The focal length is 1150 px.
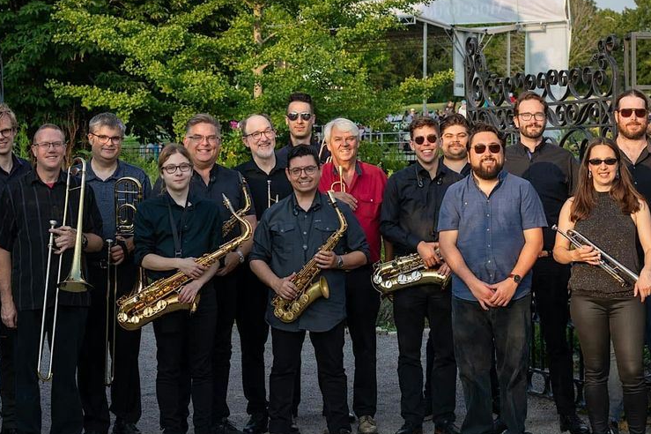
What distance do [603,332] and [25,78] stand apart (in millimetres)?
21505

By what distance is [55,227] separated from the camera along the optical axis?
6.73 meters

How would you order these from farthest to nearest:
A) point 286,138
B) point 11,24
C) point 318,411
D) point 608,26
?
point 608,26
point 11,24
point 286,138
point 318,411

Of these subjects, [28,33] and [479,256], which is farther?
[28,33]

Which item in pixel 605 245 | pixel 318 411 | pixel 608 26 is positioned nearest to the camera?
pixel 605 245

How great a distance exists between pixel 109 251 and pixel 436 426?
2.37 meters

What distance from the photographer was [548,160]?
24.2ft

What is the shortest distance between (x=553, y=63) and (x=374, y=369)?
28.5m

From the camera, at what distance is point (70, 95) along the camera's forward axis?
2551 cm

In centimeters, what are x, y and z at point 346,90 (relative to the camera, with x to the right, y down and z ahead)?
(39, -234, 2120)

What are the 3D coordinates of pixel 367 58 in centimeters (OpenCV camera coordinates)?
(87, -327, 2364)

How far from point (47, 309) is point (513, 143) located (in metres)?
3.38

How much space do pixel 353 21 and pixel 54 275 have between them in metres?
15.9

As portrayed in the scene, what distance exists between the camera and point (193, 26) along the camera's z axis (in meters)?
25.7

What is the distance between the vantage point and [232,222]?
725 cm

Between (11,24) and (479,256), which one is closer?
(479,256)

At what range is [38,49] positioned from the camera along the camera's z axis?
82.1 feet

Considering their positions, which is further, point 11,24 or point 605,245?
point 11,24

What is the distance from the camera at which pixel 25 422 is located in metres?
6.81

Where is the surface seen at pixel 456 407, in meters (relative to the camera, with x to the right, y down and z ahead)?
(0.96, 1.39, 8.47)

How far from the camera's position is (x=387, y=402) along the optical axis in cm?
863

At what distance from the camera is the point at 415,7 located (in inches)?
984

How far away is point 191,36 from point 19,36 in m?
5.61
